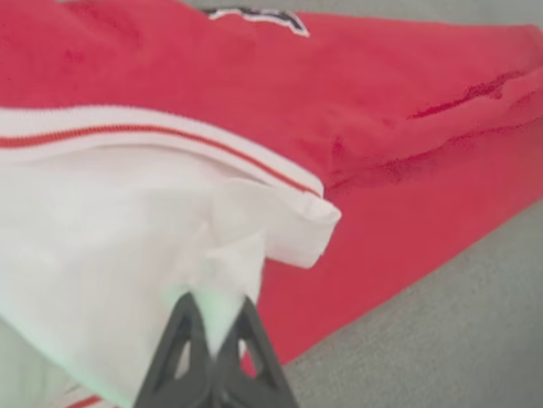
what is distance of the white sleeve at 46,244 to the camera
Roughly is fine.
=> approx. 14 cm
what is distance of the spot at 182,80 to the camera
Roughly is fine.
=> approx. 20 cm
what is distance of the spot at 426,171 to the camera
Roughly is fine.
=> approx. 30 cm
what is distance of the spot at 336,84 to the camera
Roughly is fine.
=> approx. 26 cm
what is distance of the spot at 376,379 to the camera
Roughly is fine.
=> approx. 24 cm
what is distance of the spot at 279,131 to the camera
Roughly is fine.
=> approx. 22 cm
